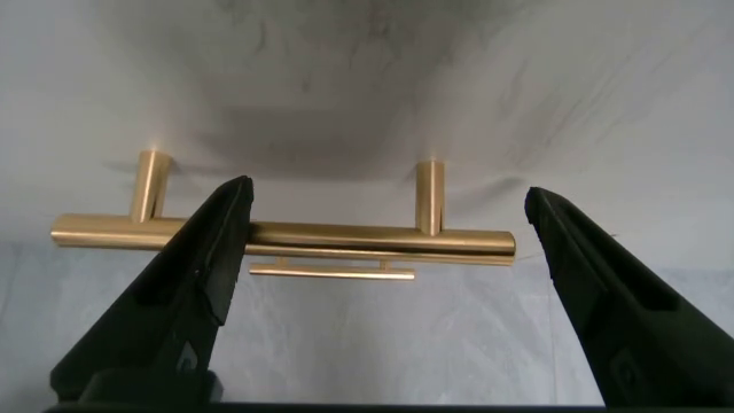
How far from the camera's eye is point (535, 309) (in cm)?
53.2

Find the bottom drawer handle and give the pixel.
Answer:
(333,272)

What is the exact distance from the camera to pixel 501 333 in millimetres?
534

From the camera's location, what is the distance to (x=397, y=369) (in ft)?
1.73

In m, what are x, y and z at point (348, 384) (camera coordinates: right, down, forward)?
(-0.023, 0.258, 0.536)

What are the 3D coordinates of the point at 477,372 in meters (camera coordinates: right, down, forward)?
(0.160, 0.236, 0.525)

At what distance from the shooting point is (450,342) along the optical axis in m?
0.53

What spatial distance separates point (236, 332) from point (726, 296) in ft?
2.30

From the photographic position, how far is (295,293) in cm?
55.8

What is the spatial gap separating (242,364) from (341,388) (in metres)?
0.15

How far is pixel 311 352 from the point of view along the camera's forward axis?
545 mm

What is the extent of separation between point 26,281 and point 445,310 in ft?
2.11

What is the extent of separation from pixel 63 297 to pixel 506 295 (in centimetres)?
66.7

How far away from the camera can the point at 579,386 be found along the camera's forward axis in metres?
0.53

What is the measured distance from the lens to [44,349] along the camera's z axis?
55.8cm
